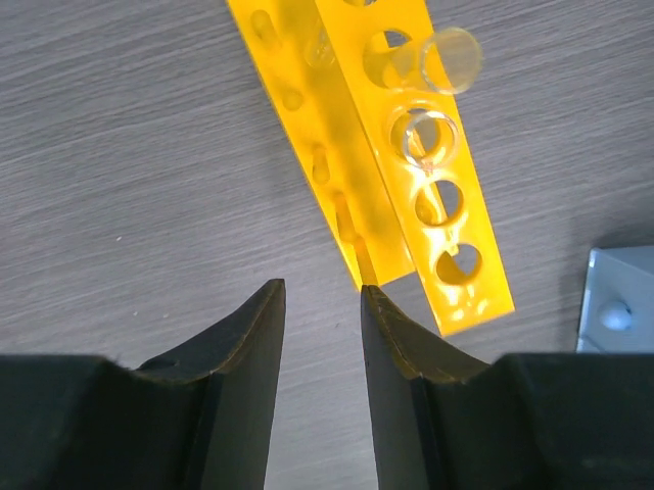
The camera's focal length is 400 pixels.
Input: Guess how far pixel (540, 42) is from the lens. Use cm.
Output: Around 23.8 centimeters.
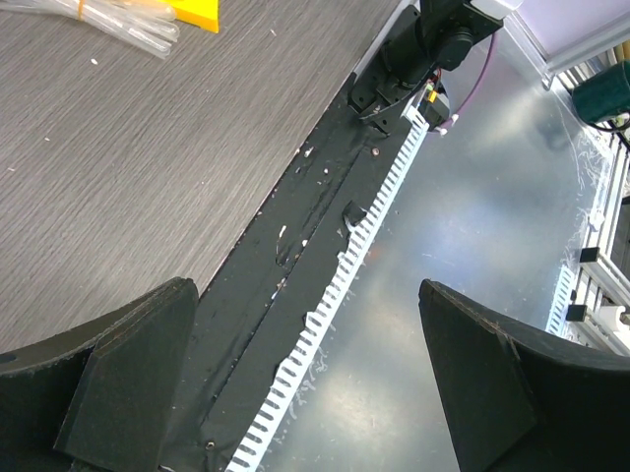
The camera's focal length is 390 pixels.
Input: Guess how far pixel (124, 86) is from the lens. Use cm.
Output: Around 33.6 centimeters.
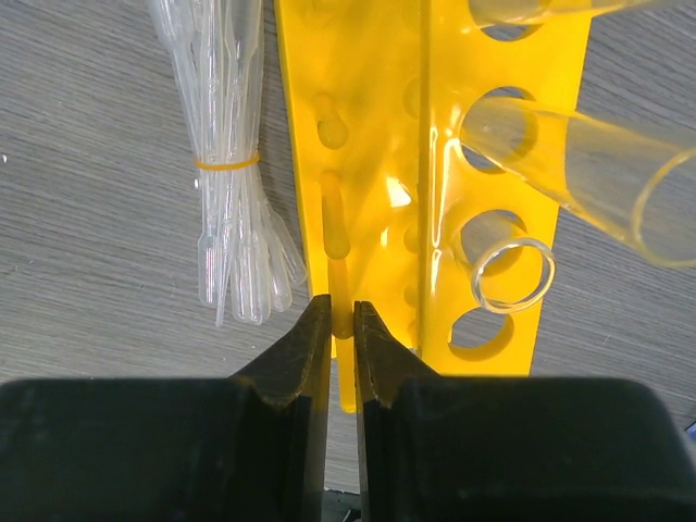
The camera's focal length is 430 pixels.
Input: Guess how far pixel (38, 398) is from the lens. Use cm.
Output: Around 3.3 centimeters.
